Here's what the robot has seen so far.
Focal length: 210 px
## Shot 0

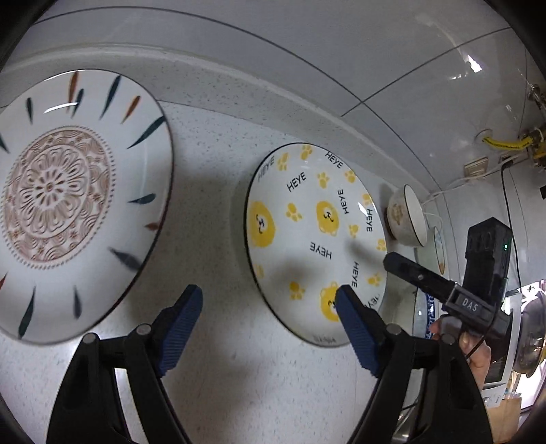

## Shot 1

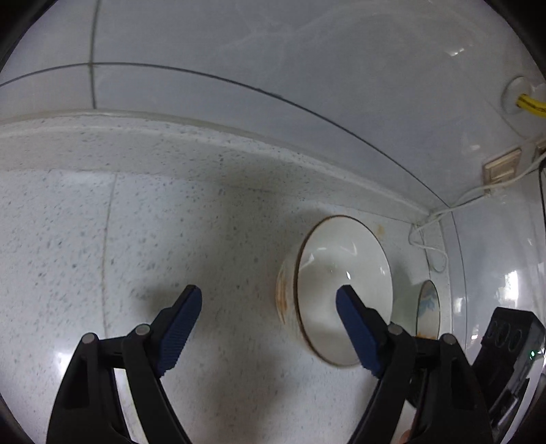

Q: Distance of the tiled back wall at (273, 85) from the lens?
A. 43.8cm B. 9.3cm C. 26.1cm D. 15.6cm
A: B.
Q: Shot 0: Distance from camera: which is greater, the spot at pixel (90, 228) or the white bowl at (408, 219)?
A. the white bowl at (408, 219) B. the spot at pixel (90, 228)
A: A.
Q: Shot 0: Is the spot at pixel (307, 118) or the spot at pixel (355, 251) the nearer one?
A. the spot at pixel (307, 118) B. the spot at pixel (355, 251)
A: A.
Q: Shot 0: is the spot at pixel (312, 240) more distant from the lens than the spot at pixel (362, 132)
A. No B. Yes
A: A.
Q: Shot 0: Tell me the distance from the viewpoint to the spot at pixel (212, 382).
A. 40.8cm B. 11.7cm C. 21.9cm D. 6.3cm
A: B.
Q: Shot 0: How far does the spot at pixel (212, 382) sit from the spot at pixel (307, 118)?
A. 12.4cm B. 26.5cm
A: B.
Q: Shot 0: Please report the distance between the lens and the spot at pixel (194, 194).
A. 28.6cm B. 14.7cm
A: B.
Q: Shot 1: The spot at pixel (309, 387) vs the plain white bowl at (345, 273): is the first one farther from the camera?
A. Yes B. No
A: B.
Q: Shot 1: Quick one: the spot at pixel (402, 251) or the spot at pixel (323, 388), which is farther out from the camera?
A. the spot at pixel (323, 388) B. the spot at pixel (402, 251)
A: B.
